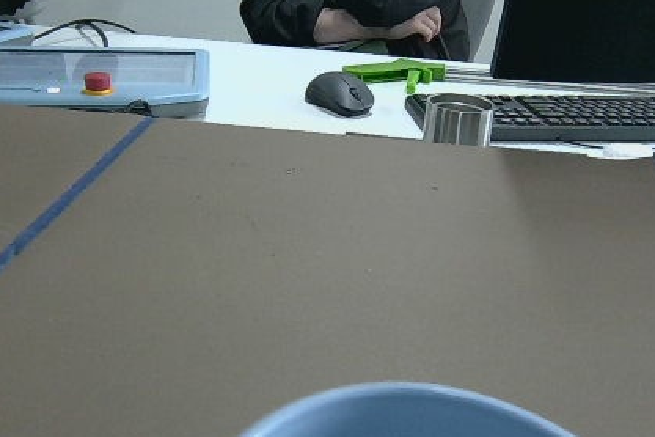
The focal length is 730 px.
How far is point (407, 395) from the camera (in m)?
0.20
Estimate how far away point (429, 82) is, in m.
1.07
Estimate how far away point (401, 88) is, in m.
1.05
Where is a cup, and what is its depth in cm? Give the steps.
Pixel: (459, 118)
Endpoints: (425, 116), (491, 121)
Size in the image = √((491 - 425)² + (121 - 116)²) = 66 px
Actual size ≈ 5.5 cm
Depth = focal length × actual size / size in the image = 730 × 5.5 / 66 = 60.8 cm
